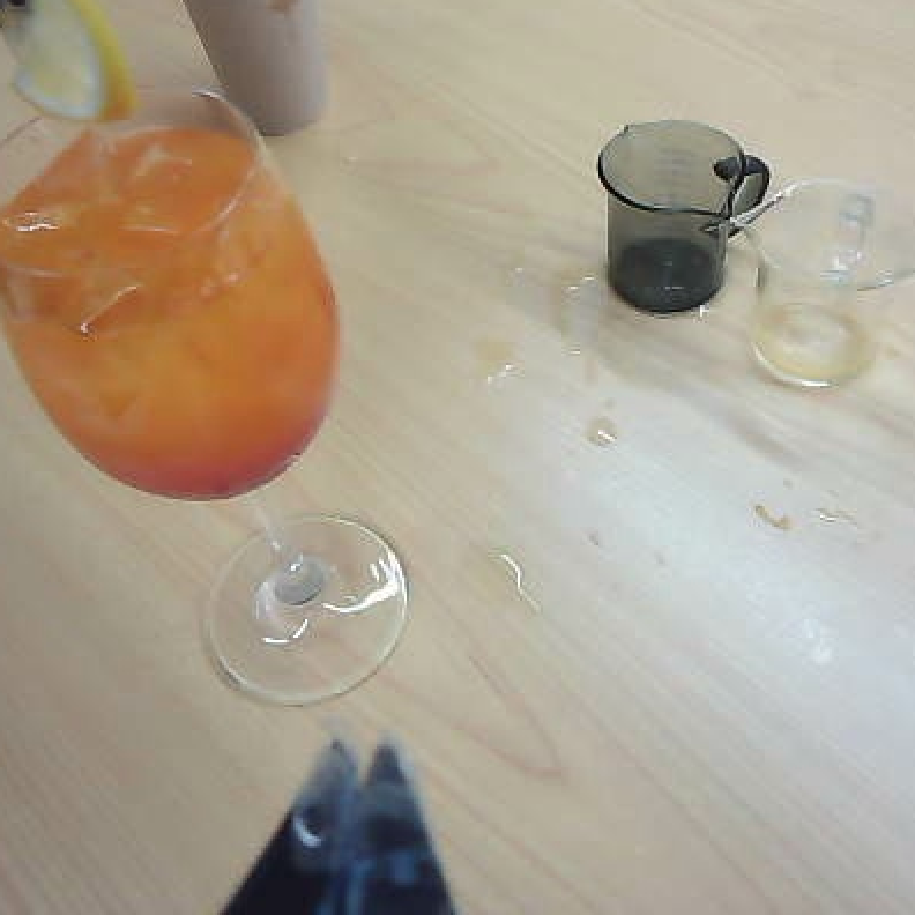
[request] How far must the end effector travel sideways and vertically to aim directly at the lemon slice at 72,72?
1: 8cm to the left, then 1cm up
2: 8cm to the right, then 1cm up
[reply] 1
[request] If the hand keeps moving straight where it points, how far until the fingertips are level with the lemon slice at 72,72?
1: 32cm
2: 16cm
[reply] 2
